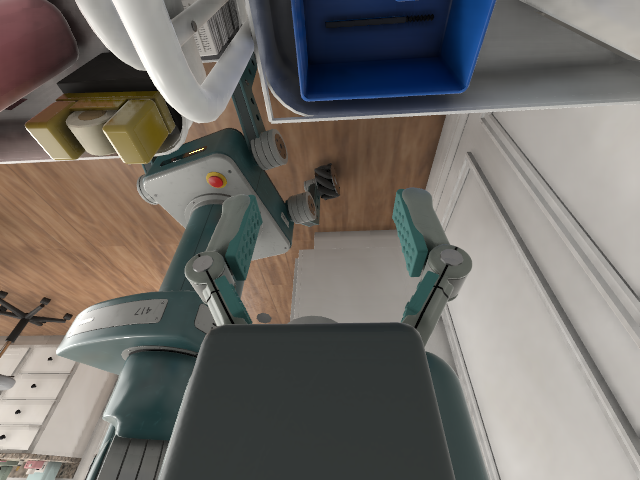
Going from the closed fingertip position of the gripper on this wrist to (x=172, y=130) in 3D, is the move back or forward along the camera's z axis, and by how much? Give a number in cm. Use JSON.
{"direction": "forward", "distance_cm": 13.5}

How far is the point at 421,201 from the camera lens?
0.107 meters

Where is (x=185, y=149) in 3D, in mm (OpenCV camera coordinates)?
(-332, -224, 703)

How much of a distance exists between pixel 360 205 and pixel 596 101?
1106mm

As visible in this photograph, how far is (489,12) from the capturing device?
0.198m

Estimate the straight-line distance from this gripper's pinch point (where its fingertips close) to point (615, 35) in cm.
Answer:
18.6

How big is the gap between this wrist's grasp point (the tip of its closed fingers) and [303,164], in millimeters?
1106

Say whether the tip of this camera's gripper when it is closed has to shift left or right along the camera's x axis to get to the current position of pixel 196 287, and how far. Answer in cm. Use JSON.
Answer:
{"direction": "left", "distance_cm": 4.3}

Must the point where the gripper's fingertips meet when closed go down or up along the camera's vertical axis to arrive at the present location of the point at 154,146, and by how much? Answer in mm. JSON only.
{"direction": "up", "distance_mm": 63}

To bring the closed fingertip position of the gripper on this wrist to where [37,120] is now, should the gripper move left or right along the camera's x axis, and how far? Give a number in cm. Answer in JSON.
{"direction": "left", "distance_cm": 21.0}

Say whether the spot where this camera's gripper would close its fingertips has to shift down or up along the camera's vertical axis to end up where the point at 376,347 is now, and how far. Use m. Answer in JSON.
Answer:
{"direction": "down", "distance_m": 0.026}

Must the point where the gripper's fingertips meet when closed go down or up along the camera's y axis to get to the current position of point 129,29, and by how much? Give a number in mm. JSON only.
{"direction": "up", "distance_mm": 62}

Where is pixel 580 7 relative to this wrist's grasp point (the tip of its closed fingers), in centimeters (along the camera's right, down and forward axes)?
(15.2, -12.7, 4.9)

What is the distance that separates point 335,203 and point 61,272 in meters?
1.843

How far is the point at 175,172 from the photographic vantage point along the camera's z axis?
66.1 cm

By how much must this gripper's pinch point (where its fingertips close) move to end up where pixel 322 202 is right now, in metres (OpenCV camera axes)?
(0.009, -0.165, 1.221)

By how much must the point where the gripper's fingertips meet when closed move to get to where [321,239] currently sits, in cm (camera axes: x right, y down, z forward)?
(0.5, 0.9, 134.7)

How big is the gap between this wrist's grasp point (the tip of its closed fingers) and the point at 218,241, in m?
0.044

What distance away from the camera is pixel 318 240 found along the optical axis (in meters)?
1.464

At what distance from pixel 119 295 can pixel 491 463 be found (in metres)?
2.310
